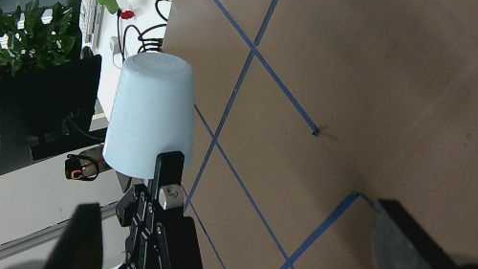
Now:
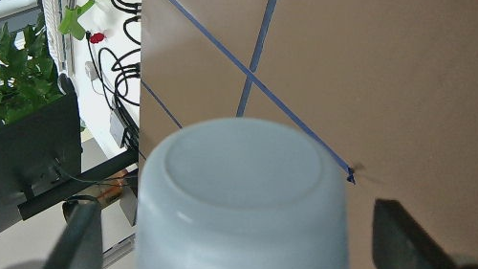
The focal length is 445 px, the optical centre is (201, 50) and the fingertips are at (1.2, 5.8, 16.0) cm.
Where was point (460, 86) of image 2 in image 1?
[399, 61]
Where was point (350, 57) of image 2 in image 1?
[329, 37]
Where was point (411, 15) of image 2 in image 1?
[374, 7]
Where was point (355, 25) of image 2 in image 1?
[336, 12]
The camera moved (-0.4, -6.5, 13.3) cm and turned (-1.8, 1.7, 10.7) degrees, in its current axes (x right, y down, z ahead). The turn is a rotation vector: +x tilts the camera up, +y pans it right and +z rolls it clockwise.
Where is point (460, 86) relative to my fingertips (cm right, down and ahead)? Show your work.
Match in image 1: (399, 61)
Lens distortion: small
With the camera's turn undone = (399, 61) rotated by (1.8, -1.7, -10.7) degrees = (381, 12)
Shift in x = 381 − 460 = -79 px
Pixels from centre = 381 − 201 = 180 px
Depth = (focal length × move right − pixels from centre × move ahead) ÷ shift = (445 × (-0.4) − 180 × 13.3) ÷ (-79) = (-178 − 2394) ÷ (-79) = -2572 ÷ (-79) = 32.6 cm
Right of the camera = (x − centre x) × depth ÷ focal length = (460 − 201) × 32.6 ÷ 445 = 19.0 cm
Down from the camera = (y − centre y) × depth ÷ focal length = (86 − 50) × 32.6 ÷ 445 = 2.6 cm
Offset = (right, down, depth) − fingertips = (19.0, 2.6, 32.6) − (1.2, 5.8, 16.0) = (17.8, -3.2, 16.6) cm
Would the fingertips close on that exact spot? no
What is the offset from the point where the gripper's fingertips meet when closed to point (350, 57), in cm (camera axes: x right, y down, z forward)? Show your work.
Match in image 1: (329, 37)
Lens distortion: small
With the camera's turn undone = (329, 37) rotated by (1.8, -1.7, -10.7) degrees = (309, 1)
Shift in y = 1 − 57 = -56 px
Pixels from centre = 1 − 50 = -49 px
Depth = (focal length × move down − pixels from centre × move ahead) ÷ shift = (445 × (-6.5) − (-49) × 13.3) ÷ (-56) = (-2892.5 − (-651.7)) ÷ (-56) = -2240.8 ÷ (-56) = 40.0 cm
Right of the camera = (x − centre x) × depth ÷ focal length = (350 − 201) × 40.0 ÷ 445 = 13.4 cm
Down from the camera = (y − centre y) × depth ÷ focal length = (57 − 50) × 40.0 ÷ 445 = 0.6 cm
Offset = (right, down, depth) − fingertips = (13.4, 0.6, 40.0) − (1.2, 5.8, 16.0) = (12.2, -5.2, 24.0) cm
Would the fingertips close on that exact spot? no
